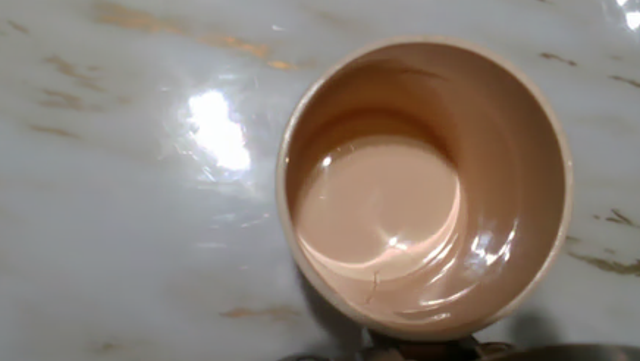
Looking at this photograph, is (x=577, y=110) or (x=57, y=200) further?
(x=577, y=110)

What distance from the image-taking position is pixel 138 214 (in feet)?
1.224

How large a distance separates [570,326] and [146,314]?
24.3 cm

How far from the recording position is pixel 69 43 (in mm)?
376

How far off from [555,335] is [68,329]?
27.7cm

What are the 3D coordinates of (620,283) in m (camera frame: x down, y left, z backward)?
(0.060, -0.174, -0.392)

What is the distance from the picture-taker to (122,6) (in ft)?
1.245

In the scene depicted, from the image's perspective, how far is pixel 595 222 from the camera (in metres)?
0.393

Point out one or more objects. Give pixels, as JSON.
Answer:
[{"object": "cup", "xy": [424, 185]}]

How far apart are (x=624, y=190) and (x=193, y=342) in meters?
0.265

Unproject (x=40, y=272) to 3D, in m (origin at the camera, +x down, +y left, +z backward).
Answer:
(0.051, 0.156, -0.367)

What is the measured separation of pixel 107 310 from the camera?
1.209 feet

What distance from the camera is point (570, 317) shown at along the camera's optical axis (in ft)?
1.275

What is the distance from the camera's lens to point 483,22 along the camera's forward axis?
395 mm

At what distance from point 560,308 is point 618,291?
0.036 m

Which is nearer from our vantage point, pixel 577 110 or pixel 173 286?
pixel 173 286

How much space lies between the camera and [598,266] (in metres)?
0.392
